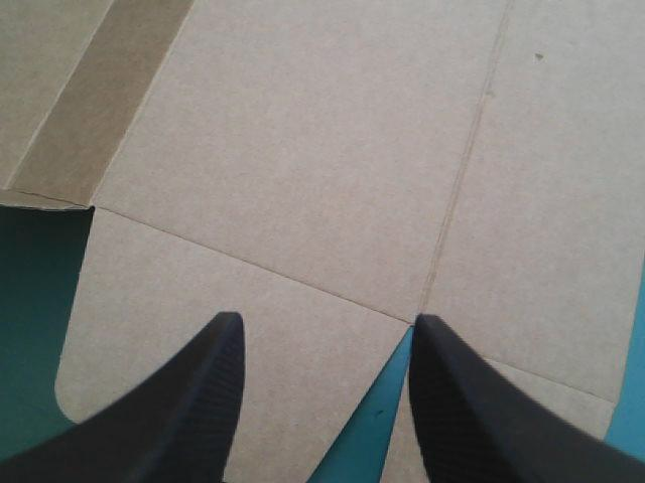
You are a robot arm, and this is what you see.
Question: lateral/vertical alignment correction for the box seen at (303, 151)
Answer: left by 1.2 centimetres / up by 0.5 centimetres

Question: Along the approach axis only, how far from the fingertips to the box seen at (303, 151)?
Answer: ~19.0 centimetres

